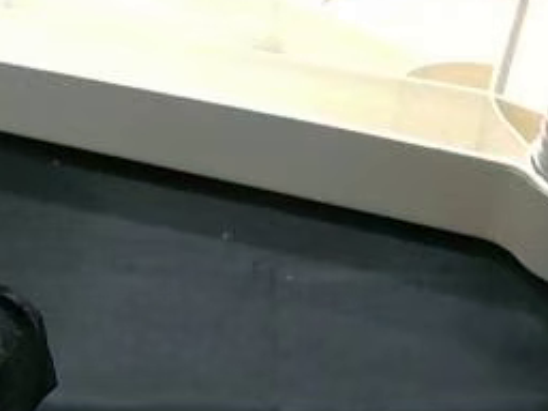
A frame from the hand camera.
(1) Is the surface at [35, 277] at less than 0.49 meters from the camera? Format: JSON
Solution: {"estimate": true}
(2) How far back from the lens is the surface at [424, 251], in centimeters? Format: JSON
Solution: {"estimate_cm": 26.8}
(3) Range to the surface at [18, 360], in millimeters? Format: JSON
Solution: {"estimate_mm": 91}
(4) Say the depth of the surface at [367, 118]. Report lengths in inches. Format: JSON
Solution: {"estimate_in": 11.6}
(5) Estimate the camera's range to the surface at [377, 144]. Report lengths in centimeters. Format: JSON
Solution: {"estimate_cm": 26.9}
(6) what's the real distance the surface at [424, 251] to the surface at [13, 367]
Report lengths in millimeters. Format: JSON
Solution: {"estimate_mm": 193}
